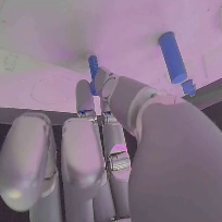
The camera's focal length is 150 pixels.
Tell me the distance from the camera to the point at (26, 23). Tell me briefly.

92 mm, roughly.

Can you measure the point at (69, 2) to the point at (221, 61)? Tell me briefly.

Best guess: 244 mm.

What distance is the point at (221, 61) from the camera at? Tell me briefly.

Approximately 202 mm.

Is the distance from the camera to the point at (86, 29) greater than the distance to the point at (219, 122)? Yes or no?

no

What's nearer the camera in this picture, the point at (183, 65) or the point at (69, 2)? Tell me briefly.

It looks like the point at (69, 2) is nearer.

i need the depth for the point at (107, 17)
Tell me briefly.

The point at (107, 17) sits about 111 mm away.

Q: distance between the point at (26, 23) and the point at (183, 65)? Tell me briefly.

My estimate is 126 mm.

Distance, the point at (219, 122) to the point at (107, 17)? Tell me briefly.

Best guess: 731 mm.

